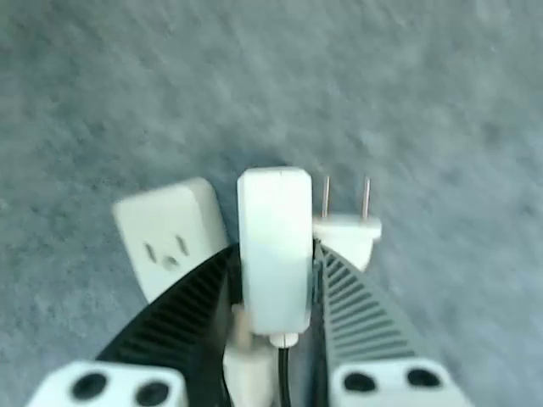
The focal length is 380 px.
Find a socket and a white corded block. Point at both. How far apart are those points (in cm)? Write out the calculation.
Socket: pixel (170, 241), depth ≈ 13.8 cm
White corded block: pixel (273, 213), depth ≈ 11.8 cm
Gap in the image plane ≈ 3.8 cm
Depth gap = 13.8 - 11.8 = 2.0 cm
Distance = sqrt(gap in the image plane^2 + depth gap^2) = sqrt(3.8^2 + 2.0^2) = 4.3 cm
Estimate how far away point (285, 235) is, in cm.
11.9
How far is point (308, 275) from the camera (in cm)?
12.3
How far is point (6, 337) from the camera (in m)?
0.179
